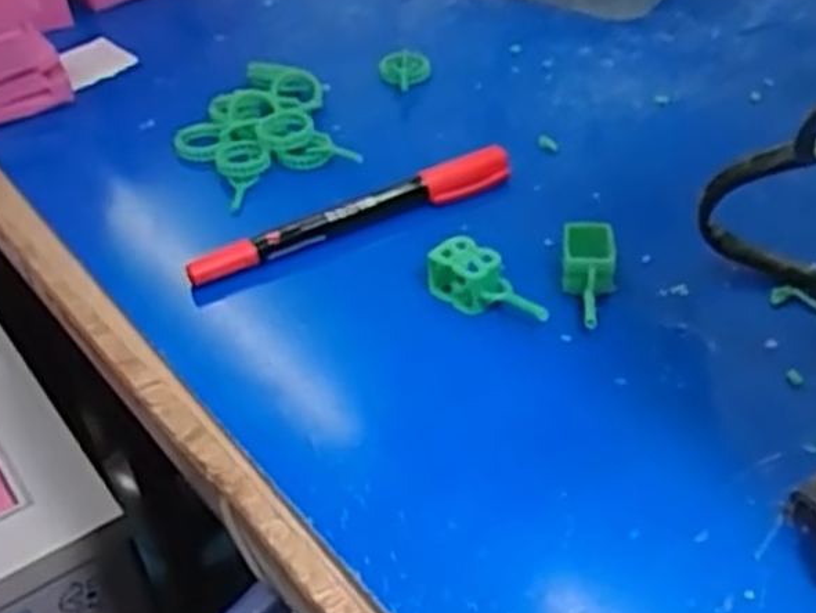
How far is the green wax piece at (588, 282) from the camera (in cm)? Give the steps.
Opposite edges: (590, 221), (588, 330)
Actual size parallel to the image plane: about 3.9 cm
Size in pixels = sqrt((590 - 588)^2 + (330 - 221)^2) = 109 px
Focal length: about 990 px
Distance from the camera = focal length * actual size / size in pixels = 990 * 3.9 / 109 = 35.4 cm
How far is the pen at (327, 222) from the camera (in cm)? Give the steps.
Opposite edges: (186, 277), (509, 161)
Actual size parallel to the image plane: about 13.4 cm
Size in pixels = sqrt((509 - 186)^2 + (277 - 161)^2) = 343 px
Distance from the camera = focal length * actual size / size in pixels = 990 * 13.4 / 343 = 38.7 cm
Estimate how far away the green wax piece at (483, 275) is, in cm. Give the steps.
Opposite edges: (428, 251), (547, 320)
Actual size parallel to the image plane: about 4.8 cm
Size in pixels = sqrt((547 - 428)^2 + (320 - 251)^2) = 138 px
Distance from the camera = focal length * actual size / size in pixels = 990 * 4.8 / 138 = 34.4 cm
